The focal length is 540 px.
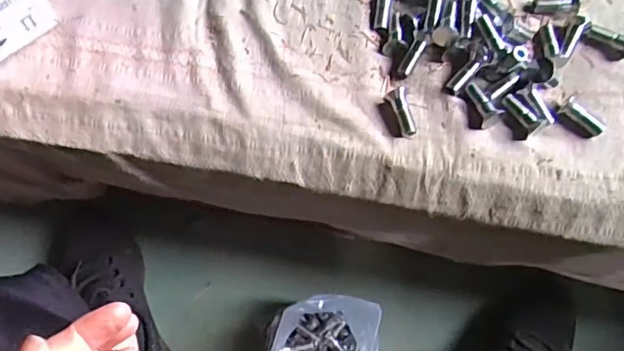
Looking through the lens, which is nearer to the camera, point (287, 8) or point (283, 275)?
point (287, 8)

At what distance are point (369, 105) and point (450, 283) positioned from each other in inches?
12.73

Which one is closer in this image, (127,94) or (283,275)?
(127,94)

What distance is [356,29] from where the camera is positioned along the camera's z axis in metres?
0.43

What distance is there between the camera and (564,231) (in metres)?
0.41

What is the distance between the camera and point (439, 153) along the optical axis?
0.40 meters

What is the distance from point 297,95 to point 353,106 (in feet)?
0.14

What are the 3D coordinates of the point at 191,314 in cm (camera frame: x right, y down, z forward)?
(-14.9, 17.2, 66.3)

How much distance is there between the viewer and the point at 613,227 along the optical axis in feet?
1.34

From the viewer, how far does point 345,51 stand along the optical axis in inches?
16.64

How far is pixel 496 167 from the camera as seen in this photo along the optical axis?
1.308 ft

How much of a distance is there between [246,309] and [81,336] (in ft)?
1.44

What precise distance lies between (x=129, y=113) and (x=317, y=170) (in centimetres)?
14.8

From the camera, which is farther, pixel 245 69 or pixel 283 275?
pixel 283 275

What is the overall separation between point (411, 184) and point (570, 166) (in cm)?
11.8

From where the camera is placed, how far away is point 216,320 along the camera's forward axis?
667 millimetres

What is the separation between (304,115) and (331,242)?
12.23 inches

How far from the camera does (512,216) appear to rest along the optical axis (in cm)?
41.3

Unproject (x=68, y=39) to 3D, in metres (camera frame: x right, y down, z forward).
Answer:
(-0.190, -0.106, 0.418)

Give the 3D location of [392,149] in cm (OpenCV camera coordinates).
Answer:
(6.0, -1.9, 39.6)

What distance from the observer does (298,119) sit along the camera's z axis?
40.1 cm
